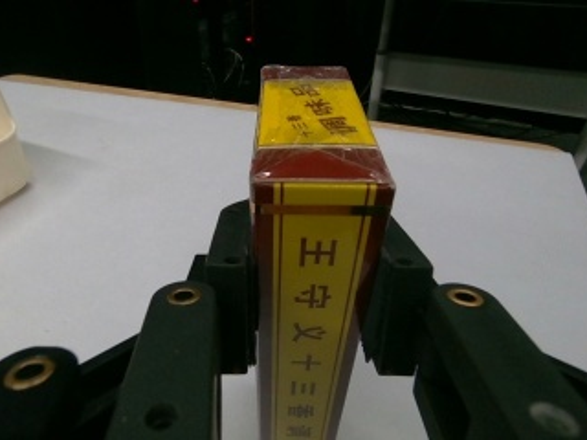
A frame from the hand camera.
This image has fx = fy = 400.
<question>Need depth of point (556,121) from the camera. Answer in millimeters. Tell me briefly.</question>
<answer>About 1513 millimeters from the camera.</answer>
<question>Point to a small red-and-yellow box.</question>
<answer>(316,275)</answer>
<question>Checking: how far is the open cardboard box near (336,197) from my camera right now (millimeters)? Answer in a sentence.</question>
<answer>I don't see an open cardboard box.</answer>
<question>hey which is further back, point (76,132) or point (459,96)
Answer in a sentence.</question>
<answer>The more distant is point (459,96).</answer>
